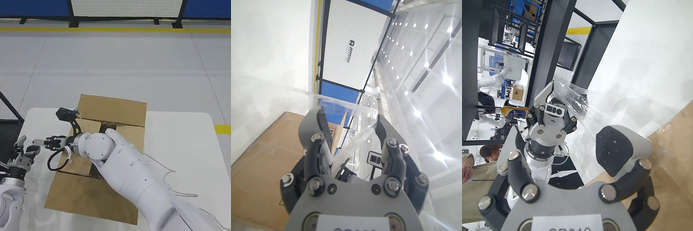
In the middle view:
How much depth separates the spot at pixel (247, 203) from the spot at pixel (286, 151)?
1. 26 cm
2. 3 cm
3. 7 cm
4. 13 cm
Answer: 3
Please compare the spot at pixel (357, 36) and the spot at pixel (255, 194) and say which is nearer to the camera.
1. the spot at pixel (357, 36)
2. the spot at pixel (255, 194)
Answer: 2
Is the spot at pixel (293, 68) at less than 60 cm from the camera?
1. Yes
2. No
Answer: 1
